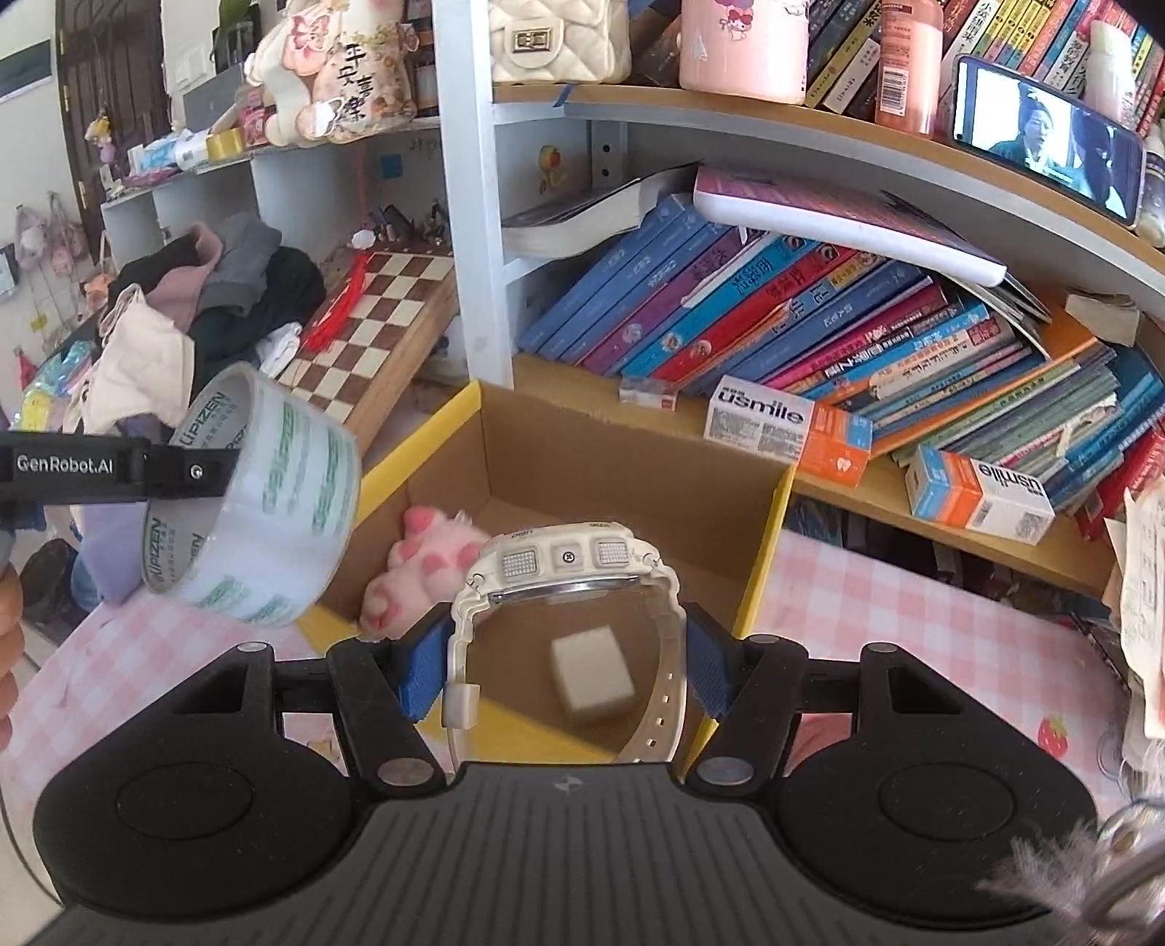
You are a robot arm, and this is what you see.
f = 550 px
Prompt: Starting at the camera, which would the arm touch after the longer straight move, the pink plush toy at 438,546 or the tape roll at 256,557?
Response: The pink plush toy.

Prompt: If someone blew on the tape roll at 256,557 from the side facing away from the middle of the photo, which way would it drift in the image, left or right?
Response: Right.

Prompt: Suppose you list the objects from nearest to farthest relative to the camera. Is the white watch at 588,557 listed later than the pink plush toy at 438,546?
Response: No.

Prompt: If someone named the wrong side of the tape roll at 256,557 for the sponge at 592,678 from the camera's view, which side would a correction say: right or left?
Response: Right.

